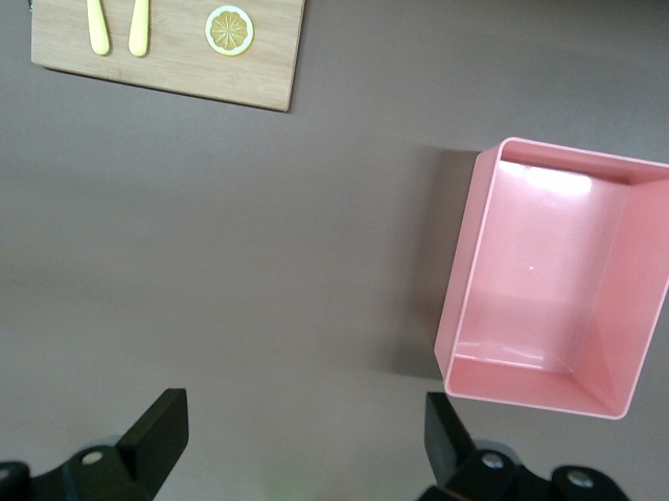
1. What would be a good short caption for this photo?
Pink bin and wooden board on grey
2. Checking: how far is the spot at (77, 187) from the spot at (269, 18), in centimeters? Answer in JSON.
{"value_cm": 34.7}
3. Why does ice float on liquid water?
Ice is less dense than liquid water because its molecules spread out as they freeze into a crystal.
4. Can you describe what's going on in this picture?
The camera looks down on a plain grey surface with an empty pink bin on the right and part of a wooden board at the top left. The board has a citrus slice and two pale yellow handle-like pieces on it. Two black gripper fingers reach in from the bottom edge.
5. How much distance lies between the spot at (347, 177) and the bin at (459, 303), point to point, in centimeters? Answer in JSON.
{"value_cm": 22.3}
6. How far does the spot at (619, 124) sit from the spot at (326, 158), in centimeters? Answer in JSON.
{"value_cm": 40.3}
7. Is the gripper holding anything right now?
No, nothing
